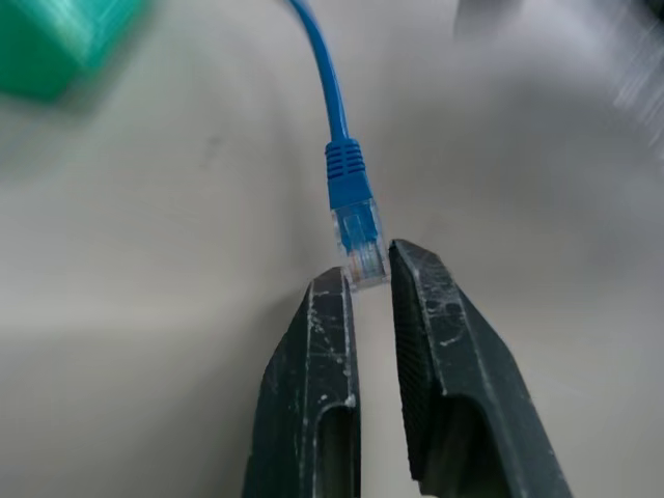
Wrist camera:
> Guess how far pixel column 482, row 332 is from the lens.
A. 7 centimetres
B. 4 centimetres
A. 7 centimetres
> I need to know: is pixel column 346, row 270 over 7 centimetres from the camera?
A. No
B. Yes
B. Yes
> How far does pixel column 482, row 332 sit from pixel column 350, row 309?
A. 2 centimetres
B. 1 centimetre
A. 2 centimetres
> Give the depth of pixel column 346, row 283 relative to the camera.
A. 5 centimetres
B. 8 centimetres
B. 8 centimetres
